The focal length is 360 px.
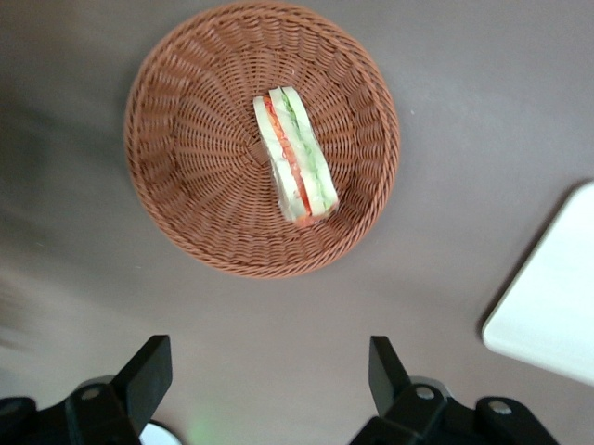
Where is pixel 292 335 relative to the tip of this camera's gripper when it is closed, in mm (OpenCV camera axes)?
(2, 107, 367)

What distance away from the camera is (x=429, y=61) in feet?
1.30

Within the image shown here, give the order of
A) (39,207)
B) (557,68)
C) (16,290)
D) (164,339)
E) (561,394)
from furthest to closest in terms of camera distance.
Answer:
1. (561,394)
2. (16,290)
3. (39,207)
4. (557,68)
5. (164,339)

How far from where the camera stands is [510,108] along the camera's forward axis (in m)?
0.41

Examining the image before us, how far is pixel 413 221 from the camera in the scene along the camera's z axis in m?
0.46

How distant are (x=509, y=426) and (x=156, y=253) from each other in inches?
18.42

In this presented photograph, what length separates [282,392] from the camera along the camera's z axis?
22.42 inches

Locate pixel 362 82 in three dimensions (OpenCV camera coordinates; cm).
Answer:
(6.5, -14.9, 36.9)

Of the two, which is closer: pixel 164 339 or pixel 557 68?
pixel 164 339

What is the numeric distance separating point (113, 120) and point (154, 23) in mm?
120

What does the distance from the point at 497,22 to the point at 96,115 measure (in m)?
0.46

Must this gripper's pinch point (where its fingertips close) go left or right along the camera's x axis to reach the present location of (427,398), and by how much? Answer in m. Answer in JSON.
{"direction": "right", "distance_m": 0.049}

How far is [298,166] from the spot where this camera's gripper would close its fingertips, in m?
0.21

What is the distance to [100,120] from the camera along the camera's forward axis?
1.395 ft

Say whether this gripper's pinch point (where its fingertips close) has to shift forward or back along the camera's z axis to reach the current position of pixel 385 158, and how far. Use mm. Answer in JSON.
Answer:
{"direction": "forward", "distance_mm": 221}

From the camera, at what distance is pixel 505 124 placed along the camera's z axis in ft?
1.38

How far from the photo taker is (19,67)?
1.329ft

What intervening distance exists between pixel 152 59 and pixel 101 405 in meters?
0.35

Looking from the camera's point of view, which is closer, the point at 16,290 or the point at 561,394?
the point at 16,290

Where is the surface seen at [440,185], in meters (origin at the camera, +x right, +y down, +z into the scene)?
(0.175, -0.052, 0.447)

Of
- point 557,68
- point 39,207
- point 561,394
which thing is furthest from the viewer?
point 561,394

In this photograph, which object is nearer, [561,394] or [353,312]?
[353,312]

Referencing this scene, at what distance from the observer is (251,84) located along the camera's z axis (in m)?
0.40

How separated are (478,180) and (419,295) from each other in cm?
17.3

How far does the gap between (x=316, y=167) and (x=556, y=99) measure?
29.8 centimetres

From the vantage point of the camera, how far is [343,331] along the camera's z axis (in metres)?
0.53

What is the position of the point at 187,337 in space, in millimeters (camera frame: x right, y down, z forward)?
(-168, 165, 536)
